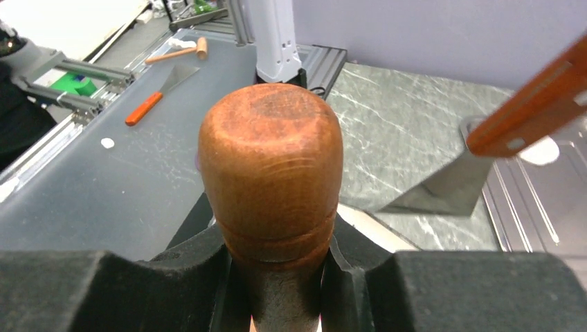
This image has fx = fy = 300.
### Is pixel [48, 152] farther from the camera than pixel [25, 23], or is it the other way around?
Pixel [25, 23]

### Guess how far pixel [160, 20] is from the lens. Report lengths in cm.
271.8 cm

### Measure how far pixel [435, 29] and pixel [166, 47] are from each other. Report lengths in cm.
72.7 cm

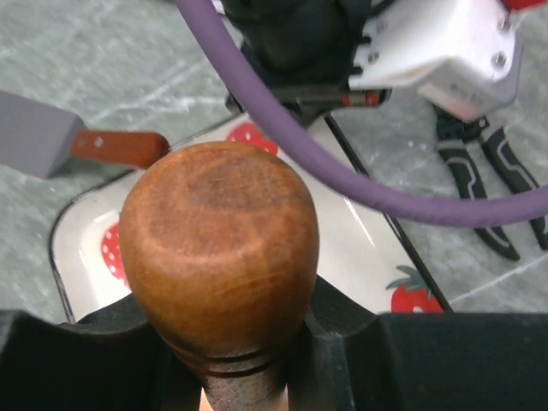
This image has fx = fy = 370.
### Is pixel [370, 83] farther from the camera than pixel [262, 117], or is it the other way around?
Pixel [370, 83]

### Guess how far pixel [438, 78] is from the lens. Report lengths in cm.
16.9 cm

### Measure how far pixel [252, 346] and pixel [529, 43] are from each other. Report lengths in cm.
38.4 cm

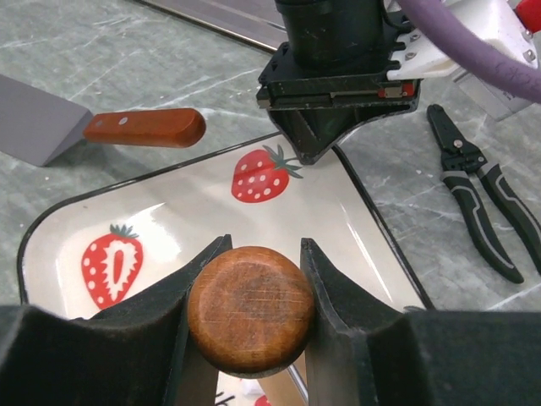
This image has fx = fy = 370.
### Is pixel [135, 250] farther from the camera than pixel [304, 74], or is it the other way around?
Pixel [135, 250]

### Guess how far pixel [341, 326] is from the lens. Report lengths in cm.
6.2 cm

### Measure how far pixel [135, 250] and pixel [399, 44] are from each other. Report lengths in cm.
23.4 cm

